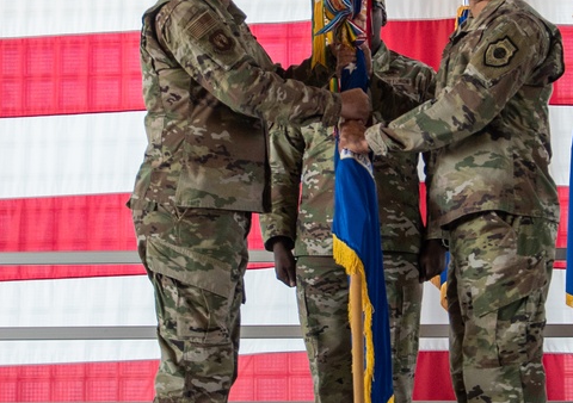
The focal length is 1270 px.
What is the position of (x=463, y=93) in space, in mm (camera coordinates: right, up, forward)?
(400, 244, 2846)

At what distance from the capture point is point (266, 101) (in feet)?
9.30

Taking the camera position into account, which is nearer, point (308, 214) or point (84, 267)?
point (308, 214)

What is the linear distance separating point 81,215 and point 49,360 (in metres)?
0.70

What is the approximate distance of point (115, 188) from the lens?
6.09m

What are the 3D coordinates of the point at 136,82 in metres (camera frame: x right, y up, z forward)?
(-0.72, 0.57, 6.14)

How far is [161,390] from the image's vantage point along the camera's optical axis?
2.86 meters

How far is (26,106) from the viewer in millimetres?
6210

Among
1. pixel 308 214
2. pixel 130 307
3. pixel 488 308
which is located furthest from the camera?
pixel 130 307

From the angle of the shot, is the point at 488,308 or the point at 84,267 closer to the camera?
the point at 488,308

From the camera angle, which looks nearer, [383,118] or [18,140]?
[383,118]

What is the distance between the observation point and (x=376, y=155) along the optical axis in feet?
10.1

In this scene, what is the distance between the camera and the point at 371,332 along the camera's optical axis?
119 inches

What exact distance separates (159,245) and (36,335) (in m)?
2.43

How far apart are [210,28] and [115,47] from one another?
342cm

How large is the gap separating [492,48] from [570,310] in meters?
3.14

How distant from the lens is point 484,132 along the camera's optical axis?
293cm

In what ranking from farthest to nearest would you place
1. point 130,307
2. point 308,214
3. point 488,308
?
point 130,307 → point 308,214 → point 488,308

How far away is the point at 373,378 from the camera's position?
3.01 m

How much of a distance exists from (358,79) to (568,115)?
9.37 ft

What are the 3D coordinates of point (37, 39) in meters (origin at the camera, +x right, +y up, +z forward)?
(-1.21, 0.79, 6.24)

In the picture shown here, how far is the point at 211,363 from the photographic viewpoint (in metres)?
2.84

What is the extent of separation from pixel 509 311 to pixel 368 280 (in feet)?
1.25
